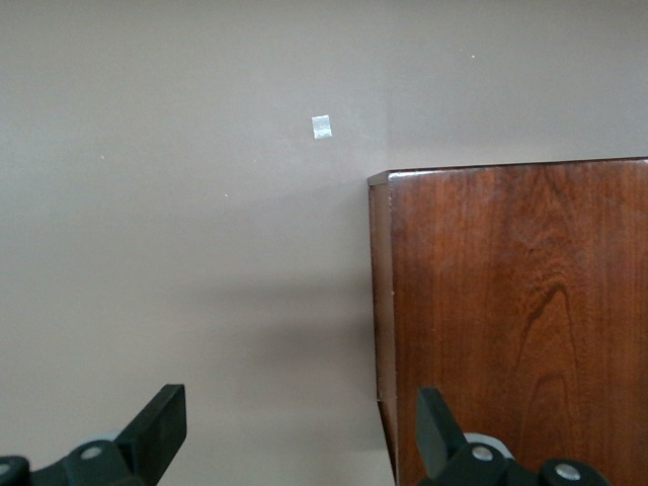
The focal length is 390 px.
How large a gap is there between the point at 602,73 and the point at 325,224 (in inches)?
17.27

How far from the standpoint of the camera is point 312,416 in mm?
606

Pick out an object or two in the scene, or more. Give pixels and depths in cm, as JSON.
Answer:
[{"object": "box", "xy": [516, 314], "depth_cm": 36.8}]

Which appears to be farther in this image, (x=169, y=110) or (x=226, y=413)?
(x=226, y=413)

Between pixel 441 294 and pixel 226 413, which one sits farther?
pixel 226 413

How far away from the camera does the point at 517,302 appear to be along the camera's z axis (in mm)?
367

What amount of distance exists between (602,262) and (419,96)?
0.315 m

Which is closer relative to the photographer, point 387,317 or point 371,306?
point 387,317

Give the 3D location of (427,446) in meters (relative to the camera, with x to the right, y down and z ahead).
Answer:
(0.034, 0.067, 0.132)

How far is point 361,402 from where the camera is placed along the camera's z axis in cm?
60.3

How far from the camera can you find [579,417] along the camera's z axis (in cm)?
38.4

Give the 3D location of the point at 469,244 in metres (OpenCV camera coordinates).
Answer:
(0.130, -0.003, 0.359)

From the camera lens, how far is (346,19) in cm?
53.0

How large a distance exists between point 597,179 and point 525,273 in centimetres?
10.5

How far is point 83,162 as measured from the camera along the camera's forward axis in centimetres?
55.5

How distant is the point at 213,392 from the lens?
601 mm

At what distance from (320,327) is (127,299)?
11.47 inches

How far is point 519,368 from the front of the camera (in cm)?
37.6
